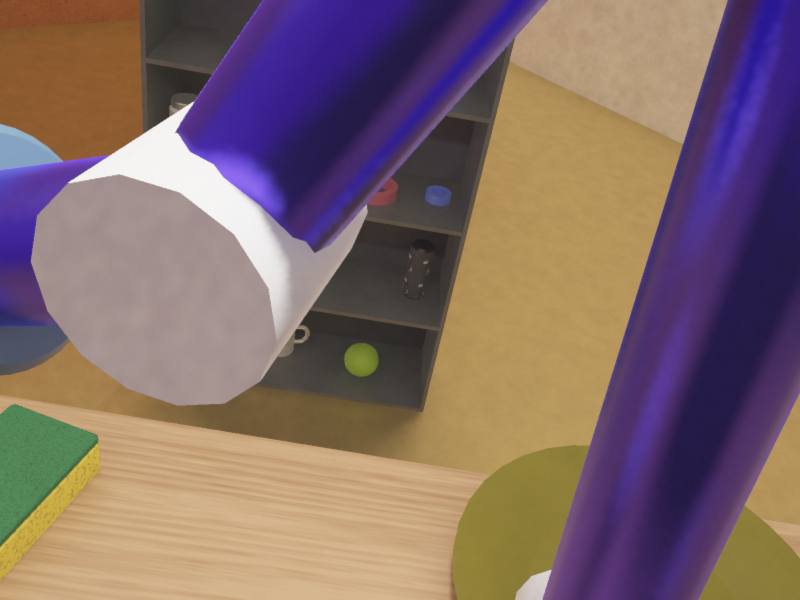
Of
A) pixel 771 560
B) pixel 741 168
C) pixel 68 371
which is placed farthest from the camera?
pixel 68 371

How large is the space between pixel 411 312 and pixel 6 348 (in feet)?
4.997

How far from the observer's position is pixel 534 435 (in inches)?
72.34

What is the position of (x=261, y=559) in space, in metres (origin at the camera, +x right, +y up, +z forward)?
(-0.090, -0.168, 0.505)

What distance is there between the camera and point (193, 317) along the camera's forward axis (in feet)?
0.510

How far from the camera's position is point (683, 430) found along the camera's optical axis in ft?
0.583

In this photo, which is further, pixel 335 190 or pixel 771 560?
pixel 771 560

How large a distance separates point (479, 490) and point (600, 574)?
0.345 m

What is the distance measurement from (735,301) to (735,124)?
0.117 ft

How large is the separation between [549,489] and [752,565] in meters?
0.149

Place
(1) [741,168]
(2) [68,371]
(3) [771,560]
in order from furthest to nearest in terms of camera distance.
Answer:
1. (2) [68,371]
2. (3) [771,560]
3. (1) [741,168]

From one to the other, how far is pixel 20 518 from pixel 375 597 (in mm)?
221

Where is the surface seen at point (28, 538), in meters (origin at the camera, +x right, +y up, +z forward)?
(-0.228, -0.146, 0.478)

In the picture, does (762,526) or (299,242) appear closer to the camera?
(299,242)

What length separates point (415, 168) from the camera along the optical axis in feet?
5.674

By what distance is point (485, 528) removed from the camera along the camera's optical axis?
534 mm

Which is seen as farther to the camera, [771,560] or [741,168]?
[771,560]

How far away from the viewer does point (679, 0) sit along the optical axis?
3400 mm

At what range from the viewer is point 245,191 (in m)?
0.150

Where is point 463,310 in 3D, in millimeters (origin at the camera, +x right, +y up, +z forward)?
(180, -30, 2208)

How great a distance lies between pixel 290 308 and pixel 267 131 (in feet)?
0.117

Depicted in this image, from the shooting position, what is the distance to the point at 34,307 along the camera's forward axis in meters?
0.187

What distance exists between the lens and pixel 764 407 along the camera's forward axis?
0.172 metres
